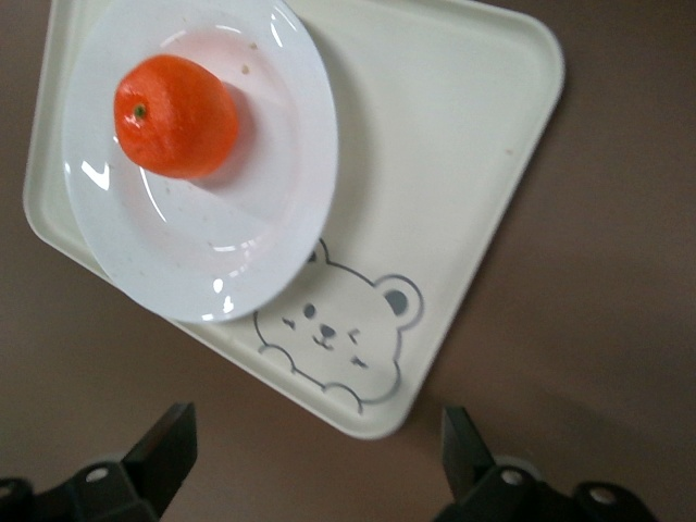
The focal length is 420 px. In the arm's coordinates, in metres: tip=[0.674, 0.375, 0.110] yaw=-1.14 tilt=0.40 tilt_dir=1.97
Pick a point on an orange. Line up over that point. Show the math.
Orange: at (175, 111)
Where the gripper would land: (401, 340)
Offset right in the picture ≈ -0.112 m
Offset up in the picture ≈ 0.139 m
Picture right, in the arm's axes = (cos(yaw), sin(yaw)) = (cos(-1.14), sin(-1.14)) = (0.418, -0.909)
Picture up, in the arm's axes = (-sin(yaw), cos(yaw)) = (0.909, 0.418)
Move = offset right * picture right + offset up * picture up = -0.112 * (0.418, -0.909) + 0.139 * (0.909, 0.418) = (0.080, 0.160) m
Target = tip + move = (0.674, 0.375) + (0.080, 0.160) = (0.754, 0.535) m
Distance to move = sqrt(0.080^2 + 0.160^2) = 0.179 m
Lined up before the move (within 0.02 m)? 0.179 >= 0.02, so no
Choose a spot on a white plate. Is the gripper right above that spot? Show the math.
White plate: at (201, 250)
Where the gripper would land: (401, 340)
Offset right in the picture ≈ -0.145 m
Offset up in the picture ≈ 0.055 m
Picture right, in the arm's axes = (cos(yaw), sin(yaw)) = (cos(-1.14), sin(-1.14)) = (0.418, -0.909)
Picture up, in the arm's axes = (-sin(yaw), cos(yaw)) = (0.909, 0.418)
Move = offset right * picture right + offset up * picture up = -0.145 * (0.418, -0.909) + 0.055 * (0.909, 0.418) = (-0.011, 0.155) m
Target = tip + move = (0.674, 0.375) + (-0.011, 0.155) = (0.663, 0.530) m
Distance to move = sqrt((-0.011)^2 + 0.155^2) = 0.155 m
Lined up (within 0.02 m)? 0.155 >= 0.02, so no
